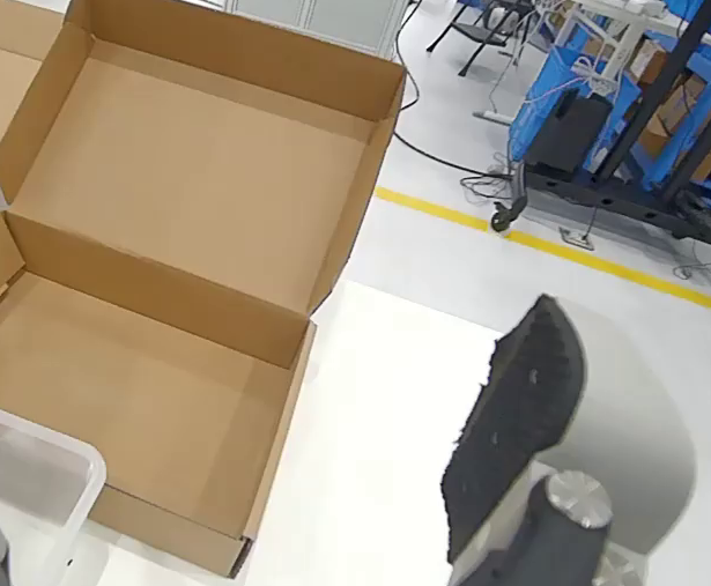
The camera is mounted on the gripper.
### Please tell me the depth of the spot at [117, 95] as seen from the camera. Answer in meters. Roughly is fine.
about 0.50 m

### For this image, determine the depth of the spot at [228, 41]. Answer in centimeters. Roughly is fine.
about 50 cm

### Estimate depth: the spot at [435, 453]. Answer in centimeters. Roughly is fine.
about 51 cm

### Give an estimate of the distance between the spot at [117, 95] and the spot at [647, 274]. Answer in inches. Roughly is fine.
about 84 in

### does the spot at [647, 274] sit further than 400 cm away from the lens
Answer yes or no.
no

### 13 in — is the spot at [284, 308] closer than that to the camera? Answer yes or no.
no

